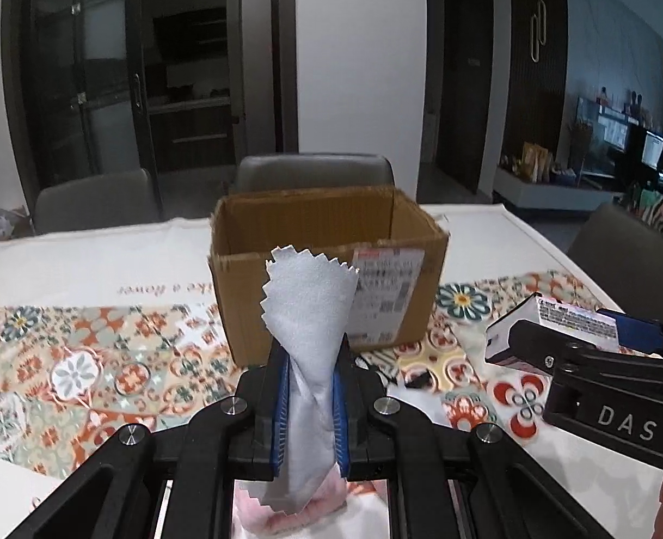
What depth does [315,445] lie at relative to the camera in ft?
0.31

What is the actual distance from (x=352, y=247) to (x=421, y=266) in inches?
3.14

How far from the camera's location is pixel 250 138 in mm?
1569

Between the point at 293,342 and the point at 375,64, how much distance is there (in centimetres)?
148.9

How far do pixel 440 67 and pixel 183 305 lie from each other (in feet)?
12.17

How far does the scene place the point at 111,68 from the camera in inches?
44.42

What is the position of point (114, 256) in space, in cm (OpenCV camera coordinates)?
(-42.6, -2.3, 56.1)

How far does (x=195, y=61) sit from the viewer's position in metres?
2.79

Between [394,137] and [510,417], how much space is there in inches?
55.04

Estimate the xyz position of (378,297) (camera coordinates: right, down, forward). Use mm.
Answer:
(48, 29, 342)

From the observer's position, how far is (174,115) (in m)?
2.84

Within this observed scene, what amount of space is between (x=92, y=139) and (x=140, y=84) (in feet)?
1.34

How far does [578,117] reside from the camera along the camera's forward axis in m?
2.17

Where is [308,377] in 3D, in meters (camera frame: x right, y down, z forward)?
(-0.006, 0.032, 0.096)

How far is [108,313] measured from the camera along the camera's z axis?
0.42 m

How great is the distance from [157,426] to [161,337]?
0.14m

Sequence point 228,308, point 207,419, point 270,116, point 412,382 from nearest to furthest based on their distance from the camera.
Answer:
point 207,419 → point 228,308 → point 412,382 → point 270,116

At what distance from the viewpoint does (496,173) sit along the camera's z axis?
8.020ft

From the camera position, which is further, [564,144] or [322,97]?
[564,144]

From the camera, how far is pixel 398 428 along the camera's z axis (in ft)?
0.23

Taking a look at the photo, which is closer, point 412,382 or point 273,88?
point 412,382

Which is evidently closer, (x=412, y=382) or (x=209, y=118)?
(x=412, y=382)

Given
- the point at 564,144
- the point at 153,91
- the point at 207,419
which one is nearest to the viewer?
the point at 207,419
